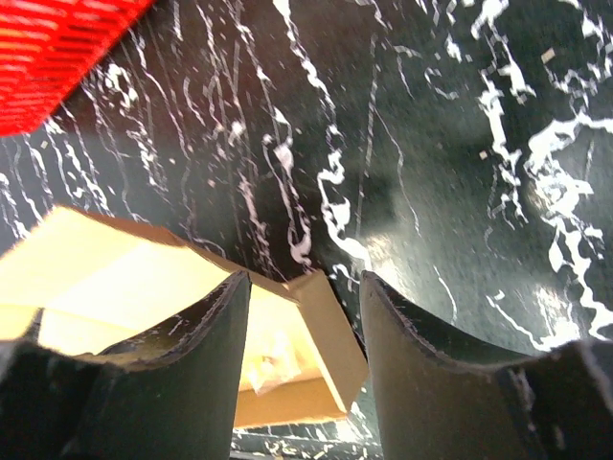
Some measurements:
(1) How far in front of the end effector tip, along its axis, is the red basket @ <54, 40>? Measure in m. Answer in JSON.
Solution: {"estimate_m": 0.217}
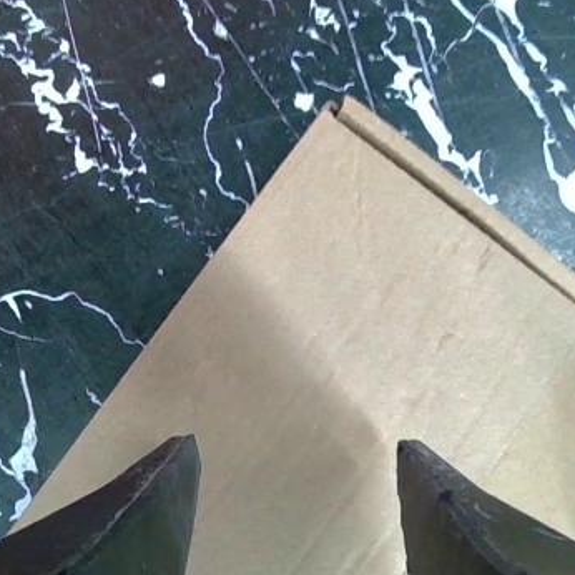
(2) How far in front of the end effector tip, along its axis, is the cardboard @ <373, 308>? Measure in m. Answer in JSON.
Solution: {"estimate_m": 0.037}
